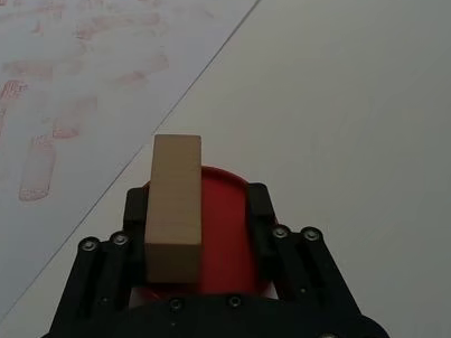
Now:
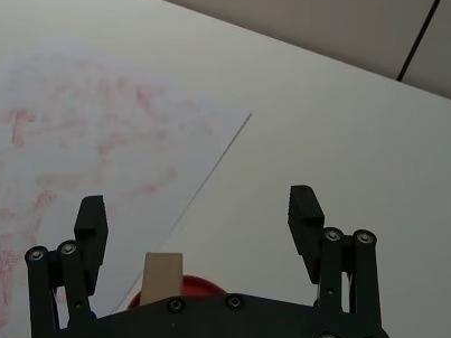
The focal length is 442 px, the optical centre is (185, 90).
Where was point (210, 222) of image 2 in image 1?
[209, 113]
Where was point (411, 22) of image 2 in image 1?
out of view
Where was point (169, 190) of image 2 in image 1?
[161, 79]
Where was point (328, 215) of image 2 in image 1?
[349, 107]
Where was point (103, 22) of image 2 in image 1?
out of view
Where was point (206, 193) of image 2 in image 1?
[205, 82]
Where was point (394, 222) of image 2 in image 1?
[427, 115]
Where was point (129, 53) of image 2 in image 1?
out of view
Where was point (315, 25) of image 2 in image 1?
out of view
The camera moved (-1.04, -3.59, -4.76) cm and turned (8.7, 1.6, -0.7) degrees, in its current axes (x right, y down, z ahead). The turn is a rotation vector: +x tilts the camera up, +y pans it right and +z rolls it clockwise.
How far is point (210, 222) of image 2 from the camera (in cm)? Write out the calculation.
Match in image 1: (209, 113)
Lens distortion: small
Without the rotation = (209, 113) rotated by (-8.7, -1.6, 0.7) degrees = (196, 182)
Shift in y = 182 - 222 = -40 px
Pixels from centre = 182 - 90 = 92 px
Depth = (focal length × move down - pixels from centre × move ahead) / shift = (442 × (-3.59) - 92 × (-4.76)) / (-40) = (-1586.78 - (-437.92)) / (-40) = -1148.86 / (-40) = 28.7 cm
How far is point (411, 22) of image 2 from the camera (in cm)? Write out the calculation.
Match in image 1: out of view, so can't triangulate
Depth by eye ≈ 41.4 cm
